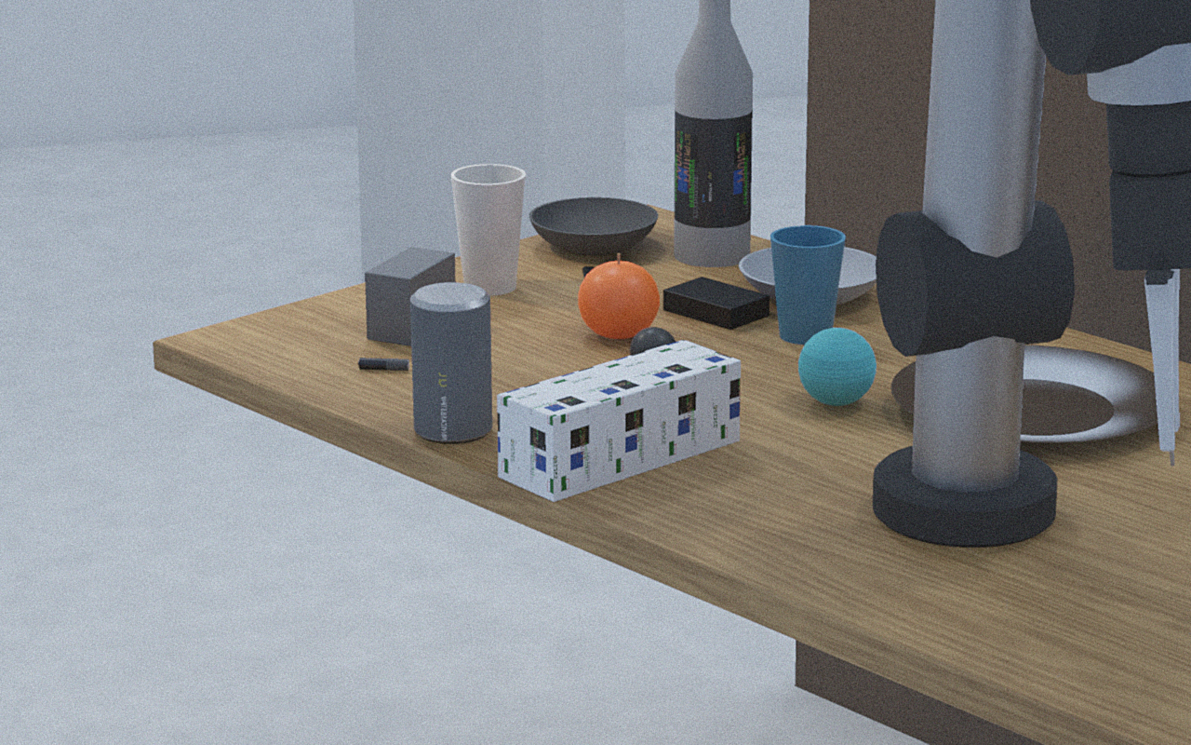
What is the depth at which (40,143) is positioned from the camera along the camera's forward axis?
575.0cm

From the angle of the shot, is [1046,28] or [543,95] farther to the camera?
[543,95]

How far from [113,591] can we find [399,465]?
1.39 m

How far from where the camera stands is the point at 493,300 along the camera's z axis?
2.78 m

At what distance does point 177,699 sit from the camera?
3.45 meters

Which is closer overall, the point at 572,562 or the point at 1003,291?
the point at 1003,291

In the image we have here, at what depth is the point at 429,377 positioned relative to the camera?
7.901ft

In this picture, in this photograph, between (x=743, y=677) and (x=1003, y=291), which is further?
(x=743, y=677)

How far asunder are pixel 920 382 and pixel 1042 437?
21.8 centimetres

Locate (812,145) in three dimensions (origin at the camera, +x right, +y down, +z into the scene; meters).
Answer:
(0.241, -0.251, 3.242)

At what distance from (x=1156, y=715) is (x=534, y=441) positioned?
22.79 inches

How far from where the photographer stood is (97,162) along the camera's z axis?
5.64m

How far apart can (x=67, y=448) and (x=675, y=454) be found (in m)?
2.01

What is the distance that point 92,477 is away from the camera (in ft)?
13.48

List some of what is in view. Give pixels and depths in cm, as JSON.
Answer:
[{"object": "bowl", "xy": [594, 223], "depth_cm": 297.9}, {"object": "cup", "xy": [806, 279], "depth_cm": 263.0}]

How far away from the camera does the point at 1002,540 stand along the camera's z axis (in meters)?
2.22

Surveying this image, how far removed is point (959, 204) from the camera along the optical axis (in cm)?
215.5

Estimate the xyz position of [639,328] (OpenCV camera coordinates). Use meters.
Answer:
(0.040, -0.040, 2.654)
